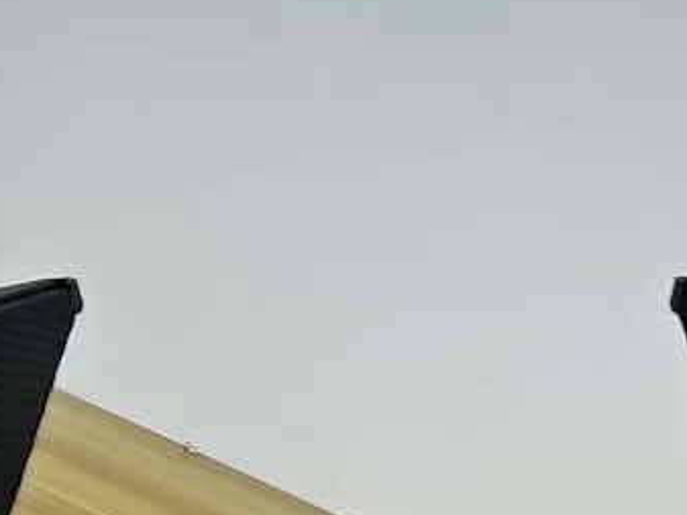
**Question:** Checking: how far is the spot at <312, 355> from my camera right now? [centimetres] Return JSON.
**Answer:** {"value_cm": 80.6}

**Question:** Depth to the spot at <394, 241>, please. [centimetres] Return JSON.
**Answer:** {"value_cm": 79.0}

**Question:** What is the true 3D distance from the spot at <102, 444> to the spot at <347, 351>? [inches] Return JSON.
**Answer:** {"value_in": 12.1}

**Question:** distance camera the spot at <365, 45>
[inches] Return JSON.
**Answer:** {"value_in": 32.0}

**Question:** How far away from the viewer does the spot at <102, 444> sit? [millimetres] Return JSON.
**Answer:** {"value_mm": 757}

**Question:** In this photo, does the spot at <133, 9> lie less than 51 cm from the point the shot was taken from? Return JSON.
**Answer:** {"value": false}

